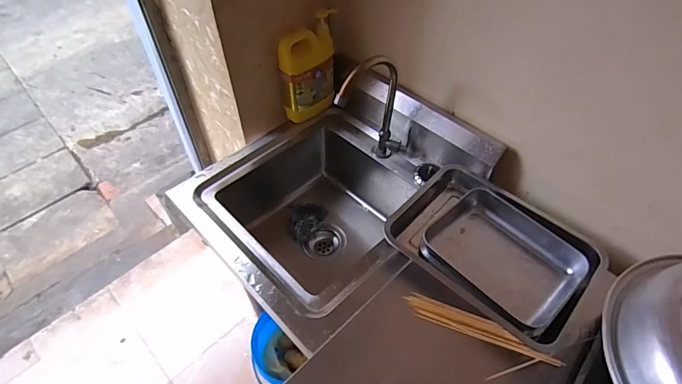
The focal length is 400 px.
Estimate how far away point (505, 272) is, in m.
0.729
